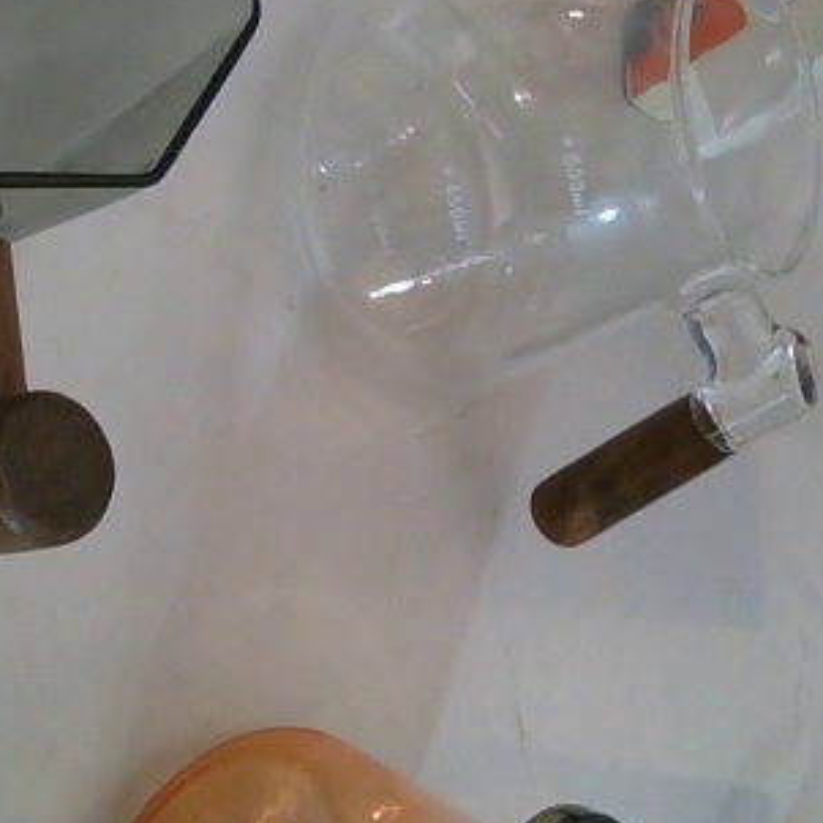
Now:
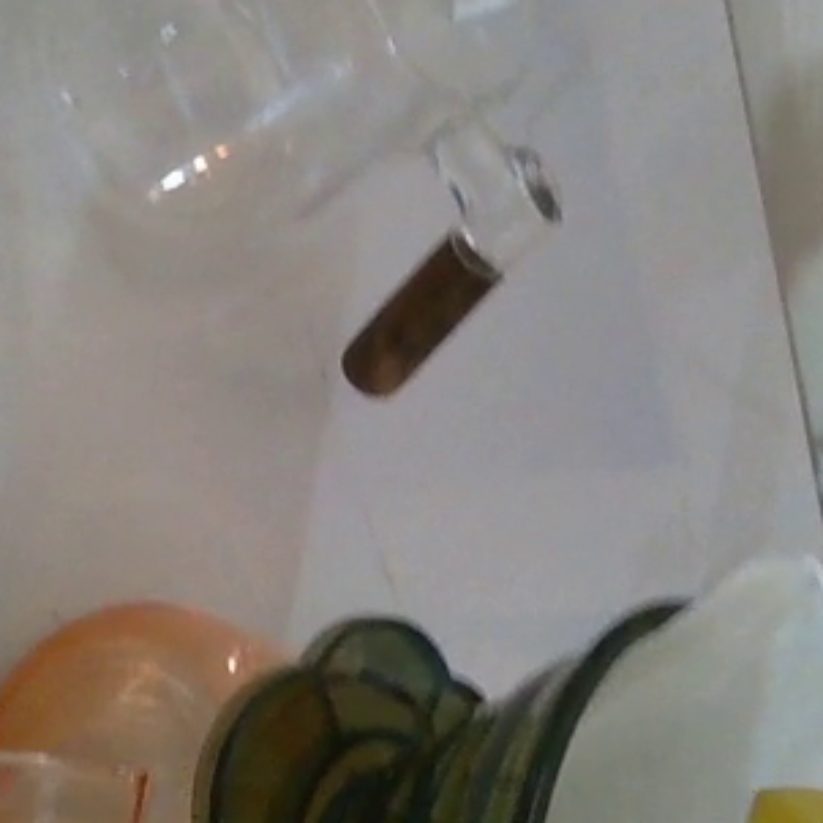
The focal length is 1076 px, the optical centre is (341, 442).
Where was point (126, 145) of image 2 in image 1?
[360, 246]
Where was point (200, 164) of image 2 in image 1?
[427, 279]
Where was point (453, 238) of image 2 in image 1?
[693, 402]
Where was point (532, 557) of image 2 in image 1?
[655, 727]
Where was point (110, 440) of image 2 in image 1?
[291, 545]
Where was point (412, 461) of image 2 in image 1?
[562, 609]
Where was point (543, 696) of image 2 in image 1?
out of view
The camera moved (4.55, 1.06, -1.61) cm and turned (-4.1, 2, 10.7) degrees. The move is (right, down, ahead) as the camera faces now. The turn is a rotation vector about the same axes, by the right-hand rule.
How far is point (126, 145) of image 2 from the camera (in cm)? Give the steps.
Match in image 1: (360, 246)
Lens distortion: small
Without the rotation = (360, 246) rotated by (4.1, -2, -10.7) degrees = (278, 169)
Shift in x = 278 - 126 = 152 px
Pixels from centre = 278 - 341 = -63 px
Depth = (focal length · move right - pixels from centre · move ahead) / shift = (1076 · 4.55 - (-63) · (-1.61)) / 152 = (4895.8 - 101.43) / 152 = 4794.37 / 152 = 31.5 cm
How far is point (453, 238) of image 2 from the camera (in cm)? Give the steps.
Match in image 1: (693, 402)
Lens distortion: small
Without the rotation = (693, 402) rotated by (4.1, -2, -10.7) degrees = (634, 265)
Shift in x = 634 - 453 = 181 px
Pixels from centre = 634 - 341 = 293 px
Depth = (focal length · move right - pixels from centre · move ahead) / shift = (1076 · 4.55 - 293 · (-1.61)) / 181 = (4895.8 - (-471.73)) / 181 = 5367.53 / 181 = 29.7 cm
